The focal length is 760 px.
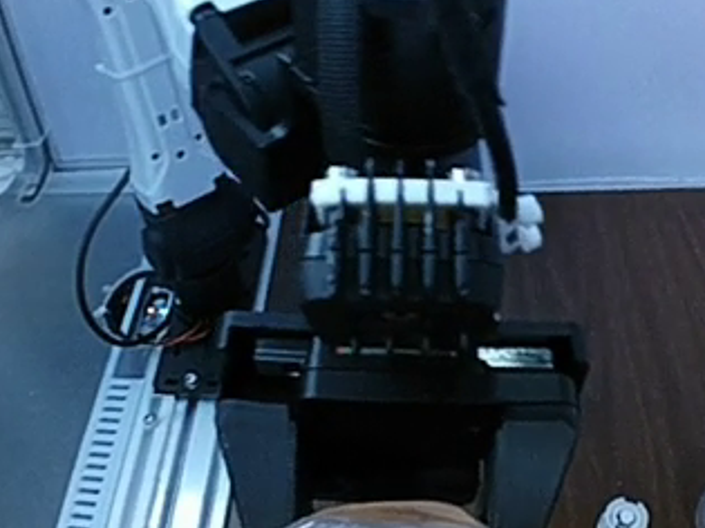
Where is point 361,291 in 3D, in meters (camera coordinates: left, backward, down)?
(-0.002, -0.140, 0.005)

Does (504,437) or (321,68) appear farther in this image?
(321,68)

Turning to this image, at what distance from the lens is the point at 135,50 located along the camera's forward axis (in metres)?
0.46

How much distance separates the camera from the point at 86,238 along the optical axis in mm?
737

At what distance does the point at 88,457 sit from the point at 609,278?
1.533 ft

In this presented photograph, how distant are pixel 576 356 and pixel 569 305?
0.47 m

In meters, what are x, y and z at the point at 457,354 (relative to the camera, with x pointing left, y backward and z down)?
(-0.026, -0.189, 0.023)

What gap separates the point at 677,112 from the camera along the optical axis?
73.0 cm

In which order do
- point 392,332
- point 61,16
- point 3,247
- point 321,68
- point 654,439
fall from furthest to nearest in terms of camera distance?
point 3,247 → point 61,16 → point 654,439 → point 321,68 → point 392,332

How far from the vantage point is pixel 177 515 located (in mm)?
529

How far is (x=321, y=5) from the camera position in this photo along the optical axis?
201 mm

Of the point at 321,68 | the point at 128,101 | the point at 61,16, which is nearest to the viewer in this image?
the point at 321,68

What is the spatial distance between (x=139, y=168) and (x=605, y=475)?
40.2 cm

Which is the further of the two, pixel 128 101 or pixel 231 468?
pixel 128 101

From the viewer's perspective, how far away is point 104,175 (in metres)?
0.81

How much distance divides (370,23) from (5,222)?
0.69m

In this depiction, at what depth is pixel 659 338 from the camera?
0.60 meters

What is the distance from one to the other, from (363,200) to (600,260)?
576mm

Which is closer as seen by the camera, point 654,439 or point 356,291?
point 356,291

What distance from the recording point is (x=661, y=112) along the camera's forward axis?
73.1 centimetres

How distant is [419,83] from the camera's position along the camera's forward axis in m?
0.21

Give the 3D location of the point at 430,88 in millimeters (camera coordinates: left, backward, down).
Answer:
(-22, -206, -49)

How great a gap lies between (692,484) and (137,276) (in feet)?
1.69
